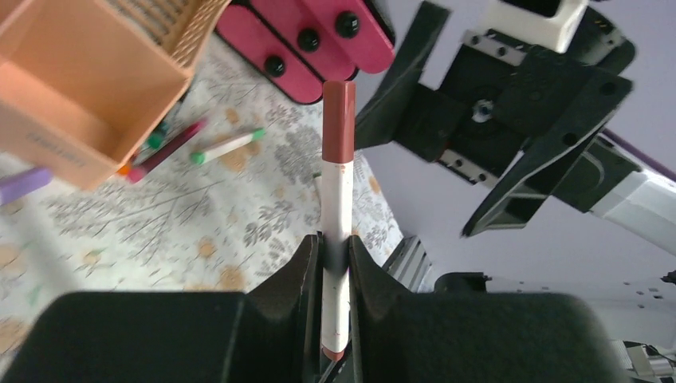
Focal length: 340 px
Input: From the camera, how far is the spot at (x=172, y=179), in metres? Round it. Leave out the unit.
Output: 0.30
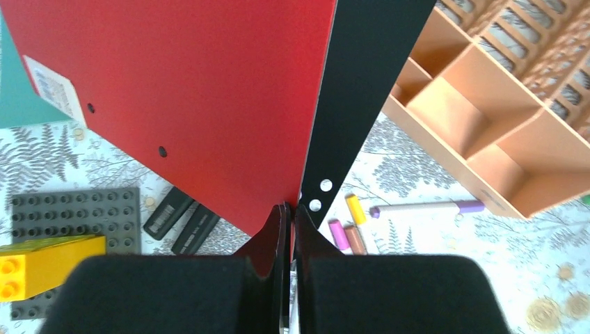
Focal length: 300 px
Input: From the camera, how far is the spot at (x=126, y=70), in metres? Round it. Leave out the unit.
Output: 0.16
